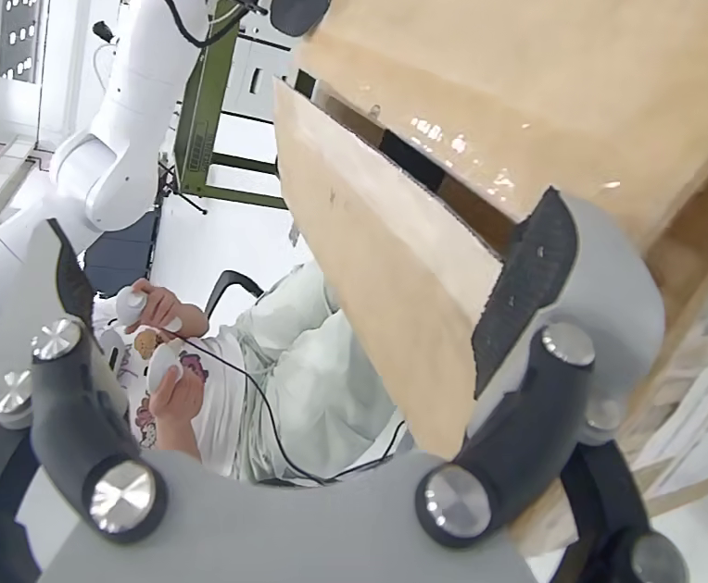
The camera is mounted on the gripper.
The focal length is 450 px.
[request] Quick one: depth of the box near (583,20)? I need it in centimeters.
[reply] 13.1 cm
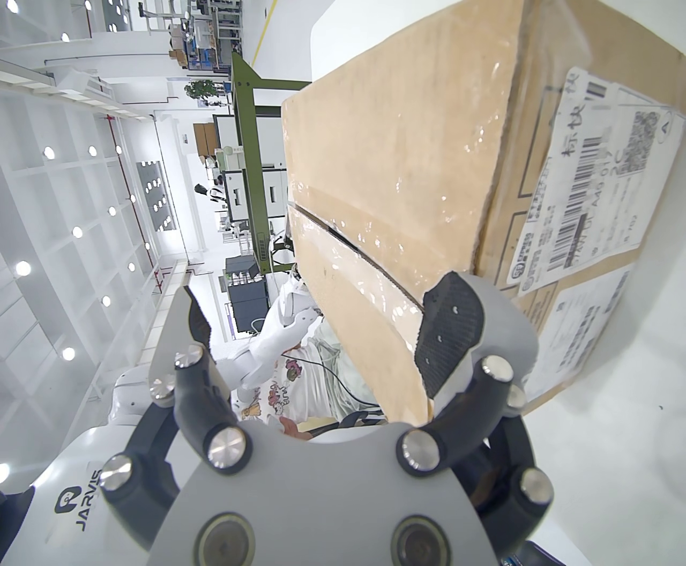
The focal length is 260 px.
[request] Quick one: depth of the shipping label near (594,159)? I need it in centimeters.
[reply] 9.3 cm
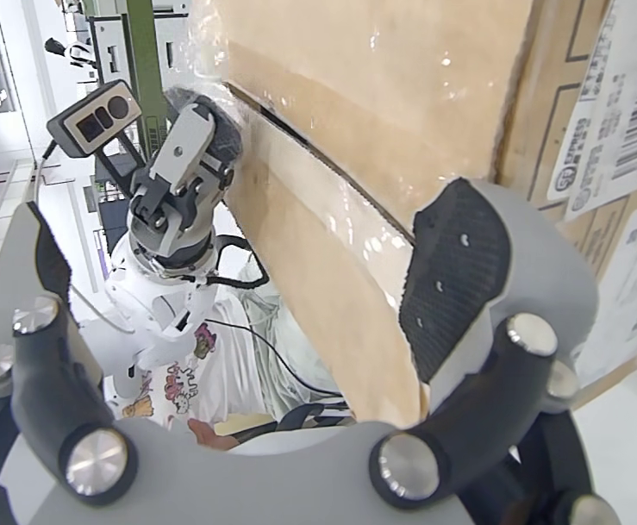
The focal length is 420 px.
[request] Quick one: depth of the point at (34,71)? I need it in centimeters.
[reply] 535.1 cm
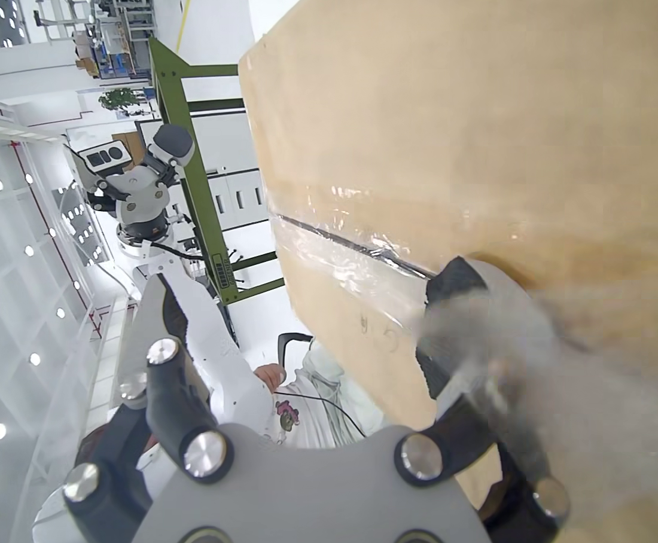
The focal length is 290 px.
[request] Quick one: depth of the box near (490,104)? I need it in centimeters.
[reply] 6.9 cm
